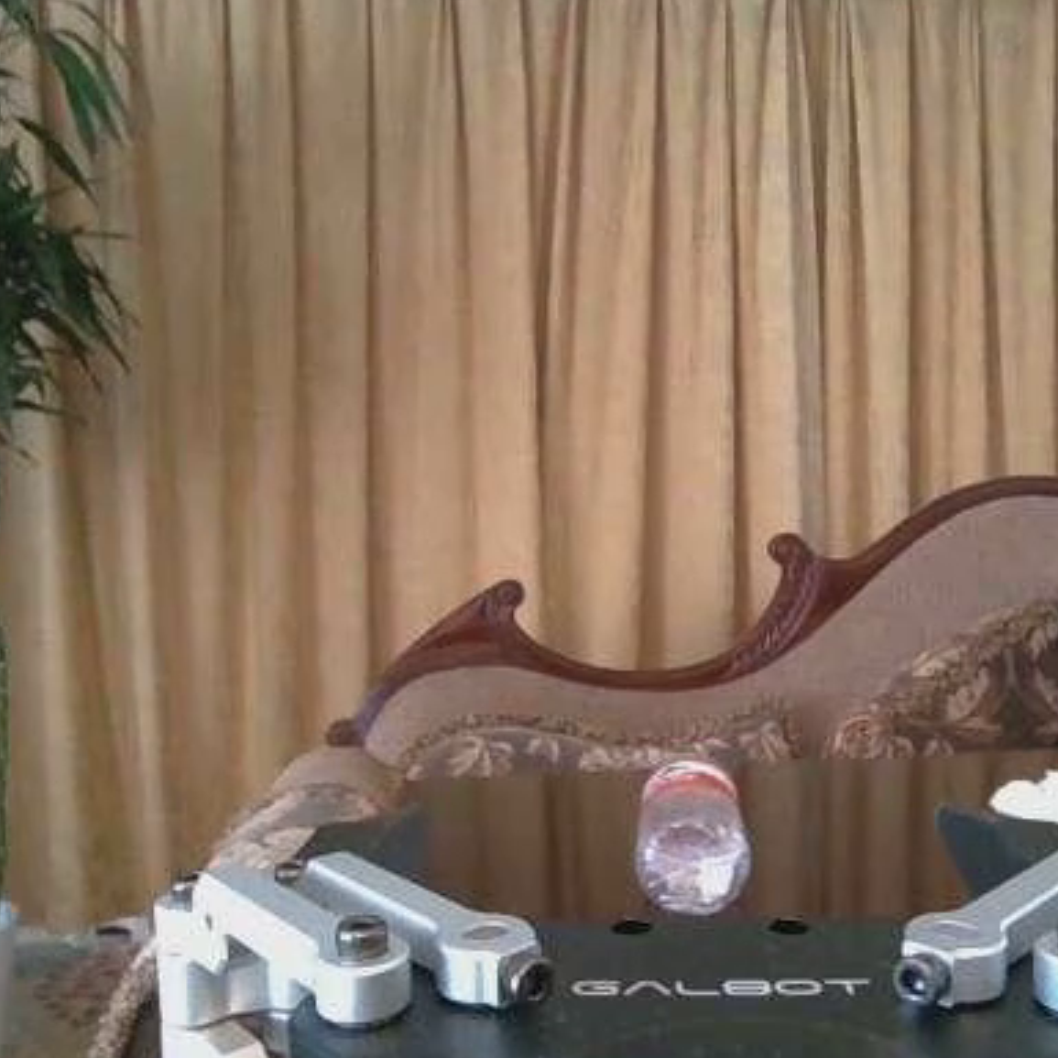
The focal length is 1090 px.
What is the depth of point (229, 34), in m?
2.446
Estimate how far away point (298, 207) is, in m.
2.489
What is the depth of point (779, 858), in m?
0.701
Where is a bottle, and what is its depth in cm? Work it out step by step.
Pixel: (691, 836)
Opposite edges: (636, 836), (748, 836)
Apparent size = 748 - 636 = 112 px
Actual size ≈ 6.5 cm
Distance = focal length · actual size / apparent size = 1090 · 6.5 / 112 = 63.3 cm
